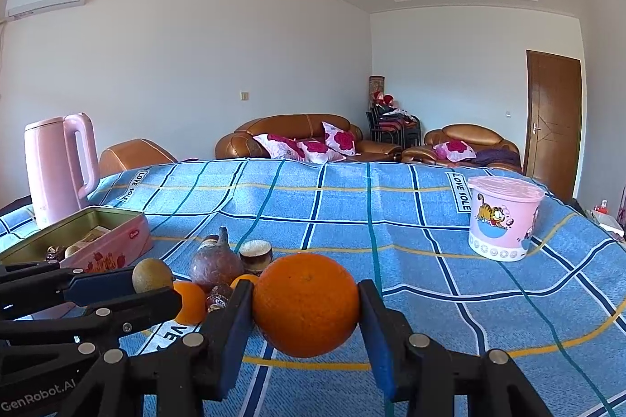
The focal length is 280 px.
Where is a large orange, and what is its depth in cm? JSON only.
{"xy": [306, 304], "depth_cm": 9.8}
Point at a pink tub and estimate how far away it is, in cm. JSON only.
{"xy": [504, 220], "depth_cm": 24.6}
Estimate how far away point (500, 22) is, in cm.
249.2
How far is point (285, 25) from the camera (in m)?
2.814
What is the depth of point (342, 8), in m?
3.360
